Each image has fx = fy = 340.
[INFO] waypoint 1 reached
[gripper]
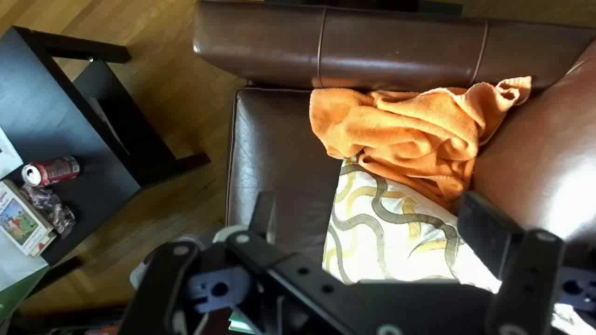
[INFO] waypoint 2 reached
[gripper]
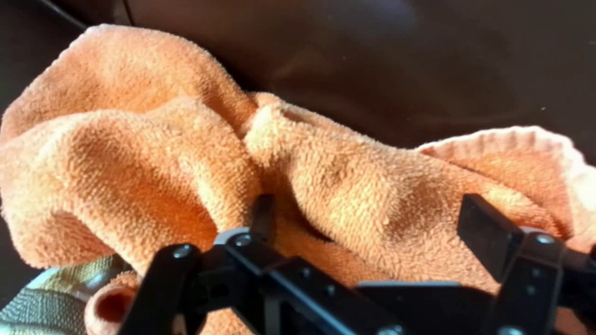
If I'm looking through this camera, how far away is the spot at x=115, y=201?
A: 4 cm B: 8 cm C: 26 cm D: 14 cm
D: 14 cm
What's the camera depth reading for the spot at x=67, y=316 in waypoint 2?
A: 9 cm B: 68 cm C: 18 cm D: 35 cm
C: 18 cm
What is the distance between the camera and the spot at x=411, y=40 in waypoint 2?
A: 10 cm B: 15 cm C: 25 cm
B: 15 cm
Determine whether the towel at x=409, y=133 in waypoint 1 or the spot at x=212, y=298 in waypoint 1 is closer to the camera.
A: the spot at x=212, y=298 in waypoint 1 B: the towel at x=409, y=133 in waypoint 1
A: the spot at x=212, y=298 in waypoint 1
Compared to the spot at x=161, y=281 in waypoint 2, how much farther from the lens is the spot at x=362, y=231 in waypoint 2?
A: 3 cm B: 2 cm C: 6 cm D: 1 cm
C: 6 cm
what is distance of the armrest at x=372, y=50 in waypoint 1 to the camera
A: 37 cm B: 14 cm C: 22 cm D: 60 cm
D: 60 cm
